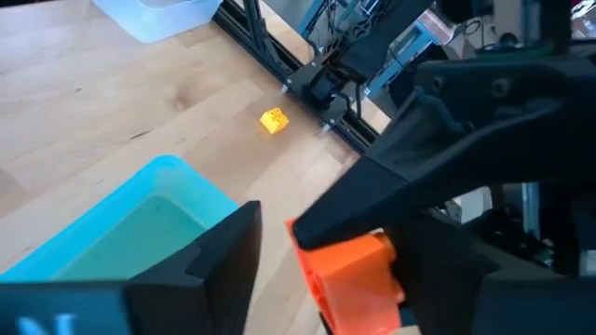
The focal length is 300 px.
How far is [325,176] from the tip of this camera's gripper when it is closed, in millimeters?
403

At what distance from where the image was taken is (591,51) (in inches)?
3.33

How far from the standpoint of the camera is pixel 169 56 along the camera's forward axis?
47.2cm

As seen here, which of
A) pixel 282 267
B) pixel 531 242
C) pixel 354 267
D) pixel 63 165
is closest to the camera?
pixel 354 267

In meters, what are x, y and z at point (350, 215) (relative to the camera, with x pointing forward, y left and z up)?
(0.088, -0.016, -0.014)

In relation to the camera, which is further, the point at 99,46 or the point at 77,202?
the point at 99,46

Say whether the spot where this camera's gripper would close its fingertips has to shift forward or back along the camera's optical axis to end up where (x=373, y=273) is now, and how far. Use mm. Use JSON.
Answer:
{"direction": "back", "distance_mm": 23}

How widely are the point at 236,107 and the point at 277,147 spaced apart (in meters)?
0.094

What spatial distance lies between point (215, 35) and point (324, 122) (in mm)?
258

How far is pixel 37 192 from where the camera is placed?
291mm

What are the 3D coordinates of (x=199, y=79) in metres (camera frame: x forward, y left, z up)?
(0.479, 0.153, 0.141)

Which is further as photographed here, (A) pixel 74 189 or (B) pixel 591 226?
(A) pixel 74 189

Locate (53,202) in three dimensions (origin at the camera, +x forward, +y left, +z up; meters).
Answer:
(0.293, 0.238, -0.034)

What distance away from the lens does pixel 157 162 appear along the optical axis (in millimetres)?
303

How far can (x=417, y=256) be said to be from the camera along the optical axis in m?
0.085

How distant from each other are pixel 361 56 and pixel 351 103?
0.417 feet

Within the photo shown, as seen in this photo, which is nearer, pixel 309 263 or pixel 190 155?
pixel 309 263

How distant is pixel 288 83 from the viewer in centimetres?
56.2

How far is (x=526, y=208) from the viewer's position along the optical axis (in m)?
0.114

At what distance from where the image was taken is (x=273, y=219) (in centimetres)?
41.3

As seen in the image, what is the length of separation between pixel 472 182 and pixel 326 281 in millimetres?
50

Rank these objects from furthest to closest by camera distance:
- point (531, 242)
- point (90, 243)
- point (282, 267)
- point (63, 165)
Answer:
point (282, 267), point (63, 165), point (90, 243), point (531, 242)

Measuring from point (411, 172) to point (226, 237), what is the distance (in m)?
0.056

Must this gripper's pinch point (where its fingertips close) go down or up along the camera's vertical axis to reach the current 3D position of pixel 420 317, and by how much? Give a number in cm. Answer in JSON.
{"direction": "down", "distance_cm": 2.4}

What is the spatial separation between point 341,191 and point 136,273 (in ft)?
0.928

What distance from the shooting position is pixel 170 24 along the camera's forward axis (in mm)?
473

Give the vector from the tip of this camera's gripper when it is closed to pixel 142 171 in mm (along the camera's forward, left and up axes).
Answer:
(179, 158, 15)
